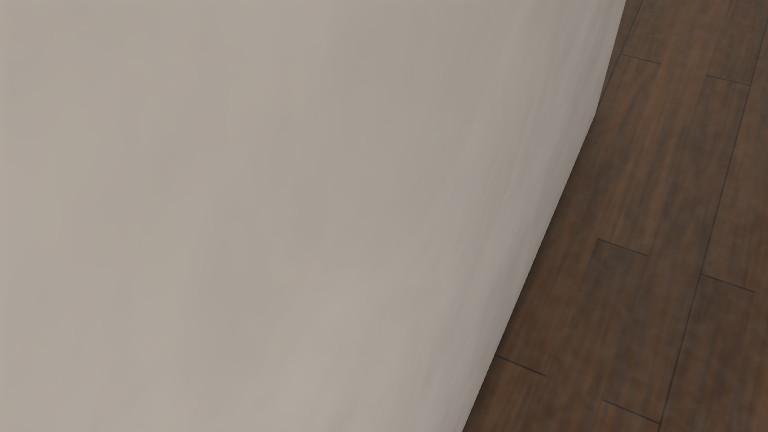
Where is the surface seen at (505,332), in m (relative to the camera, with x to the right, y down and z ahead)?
(0.322, 0.309, 1.695)

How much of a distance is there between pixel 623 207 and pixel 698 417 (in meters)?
0.615

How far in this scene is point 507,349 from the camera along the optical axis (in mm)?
1669

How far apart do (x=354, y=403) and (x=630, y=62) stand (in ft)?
6.452

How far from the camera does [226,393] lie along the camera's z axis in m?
0.333

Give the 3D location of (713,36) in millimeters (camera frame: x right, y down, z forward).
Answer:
(1146, -624, 2223)

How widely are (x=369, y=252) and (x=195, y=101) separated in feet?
0.827

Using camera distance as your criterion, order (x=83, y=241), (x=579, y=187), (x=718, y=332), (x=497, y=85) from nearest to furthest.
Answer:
1. (x=83, y=241)
2. (x=497, y=85)
3. (x=718, y=332)
4. (x=579, y=187)

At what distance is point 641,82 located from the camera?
84.09 inches

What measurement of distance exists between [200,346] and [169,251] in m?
0.065

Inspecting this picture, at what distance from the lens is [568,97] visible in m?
1.263

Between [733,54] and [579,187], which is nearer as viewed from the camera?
[579,187]

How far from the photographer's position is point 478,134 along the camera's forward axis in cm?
66.0

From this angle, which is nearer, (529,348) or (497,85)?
(497,85)

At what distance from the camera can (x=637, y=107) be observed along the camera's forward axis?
2.078 meters

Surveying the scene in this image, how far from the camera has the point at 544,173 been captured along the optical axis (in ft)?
4.343

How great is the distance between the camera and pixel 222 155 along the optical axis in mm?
259

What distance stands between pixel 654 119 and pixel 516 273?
905mm

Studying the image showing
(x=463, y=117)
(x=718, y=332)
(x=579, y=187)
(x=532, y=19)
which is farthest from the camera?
(x=579, y=187)

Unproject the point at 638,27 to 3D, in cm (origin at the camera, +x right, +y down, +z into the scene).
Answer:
(90.8, -67.3, 228.1)

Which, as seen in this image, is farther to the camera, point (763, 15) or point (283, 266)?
point (763, 15)

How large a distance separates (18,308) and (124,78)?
76mm

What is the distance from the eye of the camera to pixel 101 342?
0.229 metres
